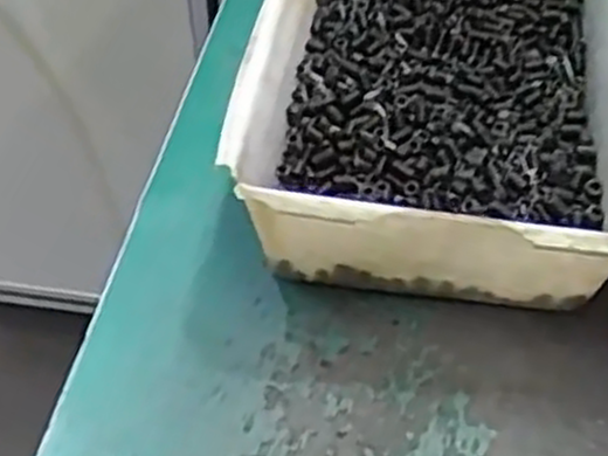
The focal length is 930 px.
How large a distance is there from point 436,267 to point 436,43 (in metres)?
0.120

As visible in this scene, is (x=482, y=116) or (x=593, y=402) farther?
(x=482, y=116)

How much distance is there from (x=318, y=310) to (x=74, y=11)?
56.8 centimetres

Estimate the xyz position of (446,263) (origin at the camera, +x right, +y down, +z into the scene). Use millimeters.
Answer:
(45, 11, 294)

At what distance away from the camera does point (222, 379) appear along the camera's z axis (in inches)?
11.79

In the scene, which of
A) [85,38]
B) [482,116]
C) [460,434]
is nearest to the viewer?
[460,434]

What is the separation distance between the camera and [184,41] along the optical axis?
0.811 metres

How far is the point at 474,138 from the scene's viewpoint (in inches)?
13.34

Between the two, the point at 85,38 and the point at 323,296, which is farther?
the point at 85,38

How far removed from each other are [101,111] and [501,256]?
2.058 ft

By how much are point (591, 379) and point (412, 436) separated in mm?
61

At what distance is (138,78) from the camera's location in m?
0.837

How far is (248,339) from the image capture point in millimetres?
310

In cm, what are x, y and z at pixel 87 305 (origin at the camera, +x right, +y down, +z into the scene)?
(-24.6, 8.8, 107.3)

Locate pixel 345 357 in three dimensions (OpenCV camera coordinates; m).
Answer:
(0.014, 0.042, 0.302)

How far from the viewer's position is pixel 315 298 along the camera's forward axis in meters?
0.321

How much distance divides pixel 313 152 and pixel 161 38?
514mm

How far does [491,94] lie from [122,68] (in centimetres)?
53.2

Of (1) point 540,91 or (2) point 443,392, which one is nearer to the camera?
(2) point 443,392

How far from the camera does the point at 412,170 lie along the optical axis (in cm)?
32.7

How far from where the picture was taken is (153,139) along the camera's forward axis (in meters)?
0.870

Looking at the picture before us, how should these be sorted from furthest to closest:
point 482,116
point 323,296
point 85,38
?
point 85,38
point 482,116
point 323,296

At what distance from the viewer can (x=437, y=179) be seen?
0.326m
